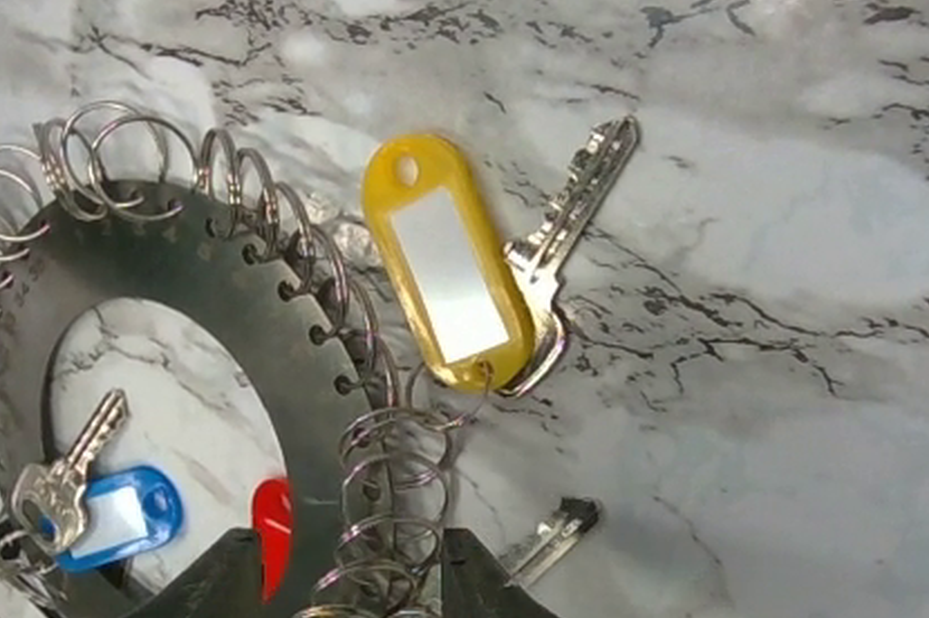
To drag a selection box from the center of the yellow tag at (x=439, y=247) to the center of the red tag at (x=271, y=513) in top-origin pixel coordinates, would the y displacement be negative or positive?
positive

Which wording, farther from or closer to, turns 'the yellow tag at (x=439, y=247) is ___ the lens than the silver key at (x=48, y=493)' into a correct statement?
closer to

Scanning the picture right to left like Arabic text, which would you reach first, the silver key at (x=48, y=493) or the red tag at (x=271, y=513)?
the red tag

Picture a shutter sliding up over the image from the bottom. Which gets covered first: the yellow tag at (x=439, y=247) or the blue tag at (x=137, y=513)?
the blue tag

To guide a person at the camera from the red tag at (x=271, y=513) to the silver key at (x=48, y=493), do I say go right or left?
left

